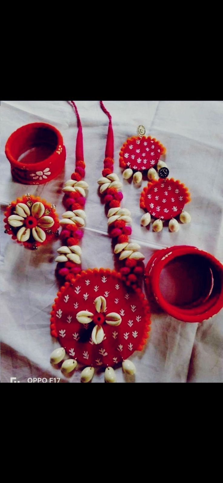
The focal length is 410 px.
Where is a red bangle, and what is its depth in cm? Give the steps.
Position in the image: (35, 153)
Edges: (27, 184), (44, 122)
Size in pixels = sqrt((44 - 27)^2 + (184 - 122)^2) = 64 px
Actual size: about 6.7 cm
Distance from the camera = focal length * actual size / size in pixels = 410 * 6.7 / 64 = 42.9 cm
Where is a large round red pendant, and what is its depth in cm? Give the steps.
Position in the image: (113, 334)
Edges: (58, 296), (145, 341)
Size in pixels = sqrt((145 - 58)^2 + (341 - 296)^2) = 98 px
Actual size: about 9.1 cm
Distance from the camera = focal length * actual size / size in pixels = 410 * 9.1 / 98 = 38.1 cm
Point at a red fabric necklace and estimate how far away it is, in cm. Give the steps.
Position in the image: (97, 292)
Edges: (72, 101), (106, 381)
Size in pixels = sqrt((106 - 72)^2 + (381 - 101)^2) = 282 px
Actual size: about 26.5 cm
Distance from the camera = focal length * actual size / size in pixels = 410 * 26.5 / 282 = 38.5 cm
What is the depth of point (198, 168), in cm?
45.3
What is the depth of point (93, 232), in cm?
41.7
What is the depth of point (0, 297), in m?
0.399
